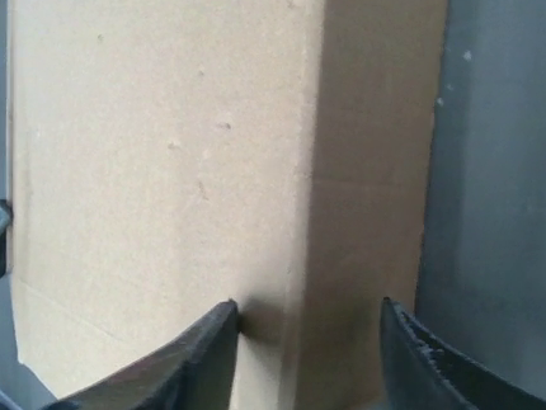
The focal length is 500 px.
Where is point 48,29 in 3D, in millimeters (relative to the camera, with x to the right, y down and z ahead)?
(-114, -89, 273)

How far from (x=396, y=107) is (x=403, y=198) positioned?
29 mm

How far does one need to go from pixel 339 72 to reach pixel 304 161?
26 mm

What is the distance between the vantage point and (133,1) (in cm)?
20.3

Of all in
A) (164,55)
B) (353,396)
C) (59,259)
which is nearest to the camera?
(353,396)

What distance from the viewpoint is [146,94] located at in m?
0.192

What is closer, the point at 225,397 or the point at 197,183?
the point at 225,397

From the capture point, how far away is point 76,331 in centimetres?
24.6

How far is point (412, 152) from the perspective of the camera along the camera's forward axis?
16.0cm

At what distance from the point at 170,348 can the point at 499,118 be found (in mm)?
119

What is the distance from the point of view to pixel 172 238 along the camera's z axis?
177mm

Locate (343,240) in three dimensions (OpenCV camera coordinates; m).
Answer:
(0.020, 0.010, 0.138)

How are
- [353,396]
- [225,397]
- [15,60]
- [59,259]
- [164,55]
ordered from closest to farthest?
[225,397] < [353,396] < [164,55] < [59,259] < [15,60]

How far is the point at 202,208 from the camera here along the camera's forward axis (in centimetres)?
16.3

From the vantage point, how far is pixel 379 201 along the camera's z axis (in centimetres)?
14.8

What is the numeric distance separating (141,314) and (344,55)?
0.122 m

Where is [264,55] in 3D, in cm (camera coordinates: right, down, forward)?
(-0.2, -4.2, 14.4)

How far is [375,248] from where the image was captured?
0.148 meters

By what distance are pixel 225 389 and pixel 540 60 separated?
0.130m

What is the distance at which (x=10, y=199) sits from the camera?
12.86 inches

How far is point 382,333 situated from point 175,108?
10.2 cm

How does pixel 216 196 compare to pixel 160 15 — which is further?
pixel 160 15
